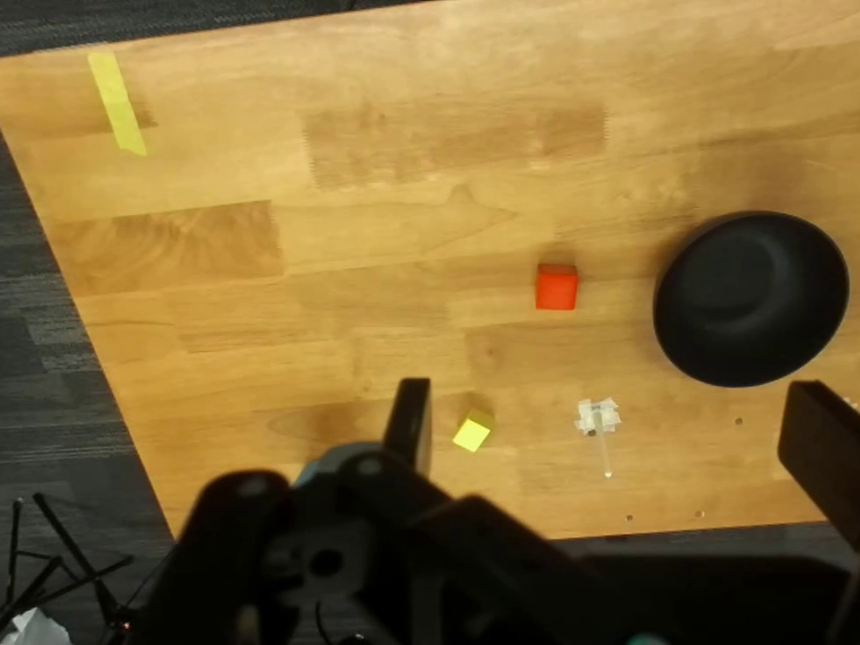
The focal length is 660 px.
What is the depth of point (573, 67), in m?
0.565
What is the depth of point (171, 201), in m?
0.630
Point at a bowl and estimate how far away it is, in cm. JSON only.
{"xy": [752, 300], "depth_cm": 65.0}
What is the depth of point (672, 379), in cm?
69.8
